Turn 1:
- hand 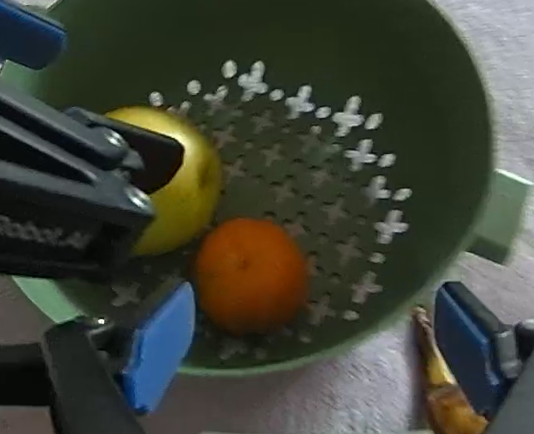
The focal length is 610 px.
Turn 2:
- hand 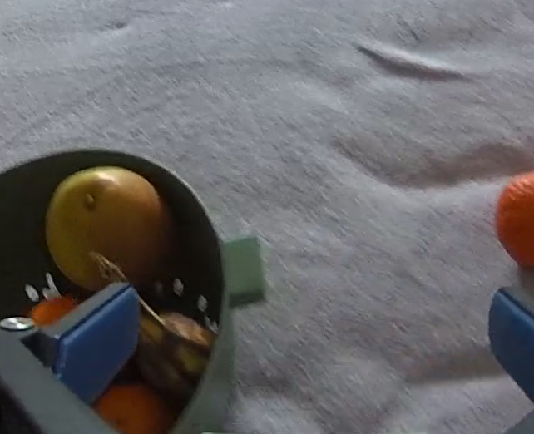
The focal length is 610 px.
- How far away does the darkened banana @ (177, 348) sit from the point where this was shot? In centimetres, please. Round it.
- Depth: 24 centimetres.
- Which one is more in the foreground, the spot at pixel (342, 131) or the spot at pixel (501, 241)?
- Should be the spot at pixel (501, 241).
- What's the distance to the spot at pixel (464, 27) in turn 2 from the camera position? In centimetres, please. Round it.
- About 41 centimetres.
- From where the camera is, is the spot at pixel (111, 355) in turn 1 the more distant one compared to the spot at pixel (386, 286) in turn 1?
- No.
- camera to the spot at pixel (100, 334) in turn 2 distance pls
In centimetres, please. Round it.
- Around 12 centimetres.
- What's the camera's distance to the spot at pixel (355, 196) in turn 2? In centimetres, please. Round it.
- I'd estimate 35 centimetres.
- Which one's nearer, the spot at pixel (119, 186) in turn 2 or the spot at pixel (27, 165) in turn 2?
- Closer: the spot at pixel (119, 186) in turn 2
